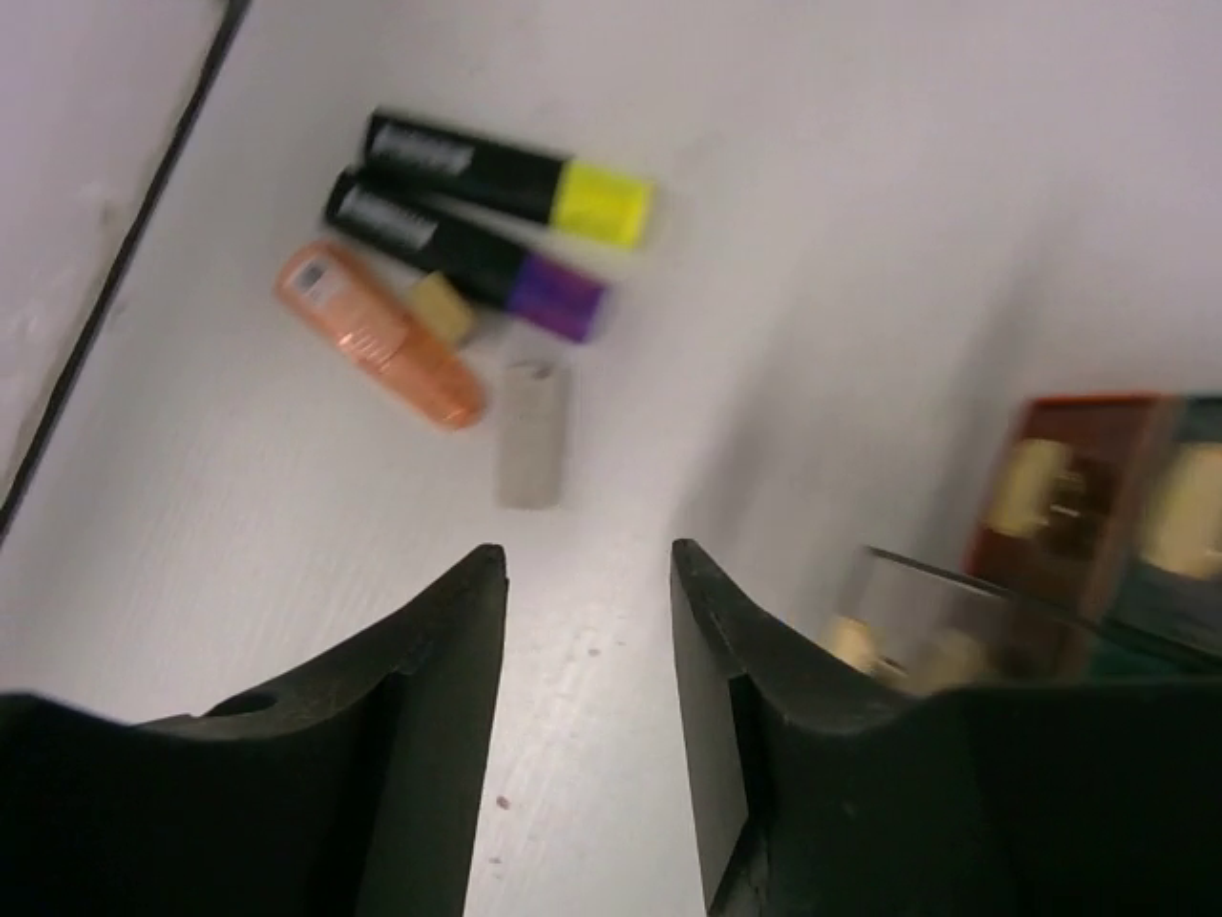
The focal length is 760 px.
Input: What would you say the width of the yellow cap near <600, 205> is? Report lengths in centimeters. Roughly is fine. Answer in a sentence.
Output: The true width of the yellow cap near <600, 205> is 3 centimeters.
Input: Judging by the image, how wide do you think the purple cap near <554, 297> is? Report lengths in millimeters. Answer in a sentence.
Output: The purple cap near <554, 297> is approximately 30 millimeters in width.
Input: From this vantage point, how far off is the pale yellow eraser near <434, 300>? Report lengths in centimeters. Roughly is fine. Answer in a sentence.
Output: The camera sees the pale yellow eraser near <434, 300> at a depth of 25 centimeters.
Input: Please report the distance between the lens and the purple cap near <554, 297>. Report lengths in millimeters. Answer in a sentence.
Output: The purple cap near <554, 297> lies at roughly 276 millimeters from the camera.
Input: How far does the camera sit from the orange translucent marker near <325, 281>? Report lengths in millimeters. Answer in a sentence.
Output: The orange translucent marker near <325, 281> is at a depth of 266 millimeters.
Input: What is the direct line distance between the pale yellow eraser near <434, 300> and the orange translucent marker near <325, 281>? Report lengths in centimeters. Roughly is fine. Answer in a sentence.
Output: The distance of the pale yellow eraser near <434, 300> from the orange translucent marker near <325, 281> is about 4 centimeters.
